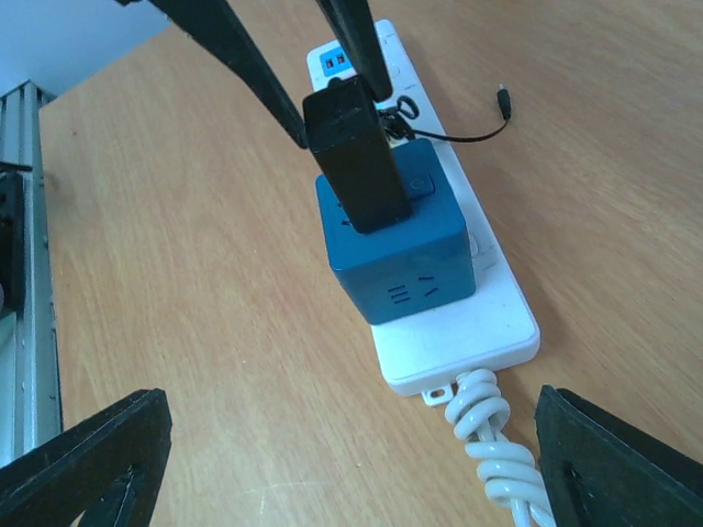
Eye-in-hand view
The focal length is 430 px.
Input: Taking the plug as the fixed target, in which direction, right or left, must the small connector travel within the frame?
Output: left
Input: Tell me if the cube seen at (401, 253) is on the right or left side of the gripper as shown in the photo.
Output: right
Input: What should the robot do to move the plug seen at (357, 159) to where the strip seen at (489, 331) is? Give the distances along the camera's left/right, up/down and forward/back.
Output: right: 65 millimeters, down: 69 millimeters and forward: 56 millimeters
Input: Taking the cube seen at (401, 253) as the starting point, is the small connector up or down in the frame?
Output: up
